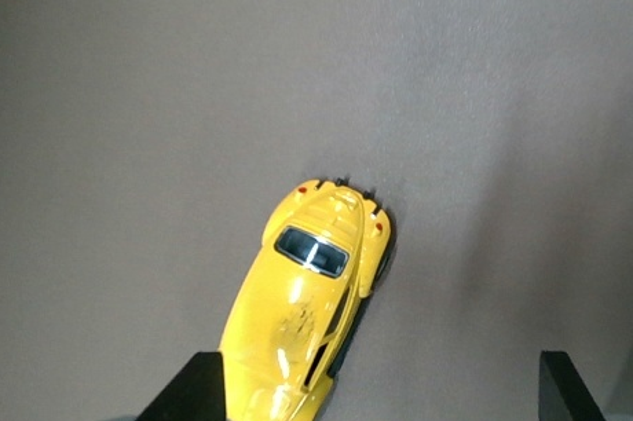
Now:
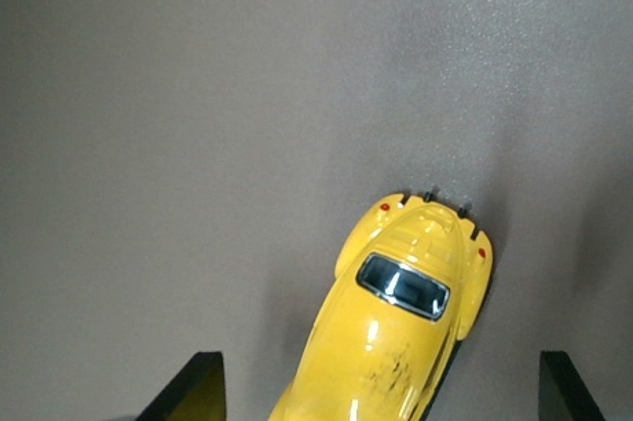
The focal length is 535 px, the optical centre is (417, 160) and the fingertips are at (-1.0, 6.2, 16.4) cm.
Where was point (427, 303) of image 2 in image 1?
[332, 266]
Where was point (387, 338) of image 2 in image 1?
[296, 291]
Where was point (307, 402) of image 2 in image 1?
[233, 344]
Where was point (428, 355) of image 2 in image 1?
[329, 305]
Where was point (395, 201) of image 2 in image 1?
[312, 185]
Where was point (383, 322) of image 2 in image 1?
[294, 280]
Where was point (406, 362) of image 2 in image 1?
[311, 310]
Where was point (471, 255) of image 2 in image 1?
[370, 228]
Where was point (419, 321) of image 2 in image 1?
[322, 279]
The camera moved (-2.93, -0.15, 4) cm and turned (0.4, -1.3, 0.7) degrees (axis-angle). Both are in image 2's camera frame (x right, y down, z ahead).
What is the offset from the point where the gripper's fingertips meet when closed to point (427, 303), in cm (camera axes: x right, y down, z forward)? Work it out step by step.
Match in image 1: (332, 266)
Lens distortion: small
Corrected for the turn = (332, 266) rotated by (-0.4, 1.3, -0.7) degrees = (346, 270)
Shift in x = 346 - 427 = -81 px
Pixels from centre = 346 - 417 = -71 px
Depth = (focal length * move right - pixels from centre * move ahead) / shift = (535 * (-2.93) - (-71) * 4) / (-81) = (-1567.55 - (-284)) / (-81) = -1283.55 / (-81) = 15.8 cm
Right of the camera = (x - centre x) * depth / focal length = (427 - 417) * 15.8 / 535 = 0.3 cm
Down from the camera = (y - centre y) * depth / focal length = (303 - 160) * 15.8 / 535 = 4.2 cm
Offset = (right, down, depth) - fingertips = (0.3, 4.2, 15.8) - (-1.0, 6.2, 16.4) = (1.3, -2.0, -0.6) cm
Between the fingers? no
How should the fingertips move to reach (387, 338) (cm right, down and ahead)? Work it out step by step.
Match in image 1: (296, 291)
Lens distortion: small
Corrected for the turn = (296, 291) rotated by (-0.4, 1.3, -0.7) degrees = (310, 296)
Shift in x = 310 - 387 = -77 px
Pixels from centre = 310 - 417 = -107 px
Depth = (focal length * move right - pixels from centre * move ahead) / shift = (535 * (-2.93) - (-107) * 4) / (-77) = (-1567.55 - (-428)) / (-77) = -1139.55 / (-77) = 14.8 cm
Right of the camera = (x - centre x) * depth / focal length = (387 - 417) * 14.8 / 535 = -0.8 cm
Down from the camera = (y - centre y) * depth / focal length = (338 - 160) * 14.8 / 535 = 4.9 cm
Offset = (right, down, depth) - fingertips = (-0.8, 4.9, 14.8) - (-1.0, 6.2, 16.4) = (0.2, -1.3, -1.6) cm
Between the fingers? maybe
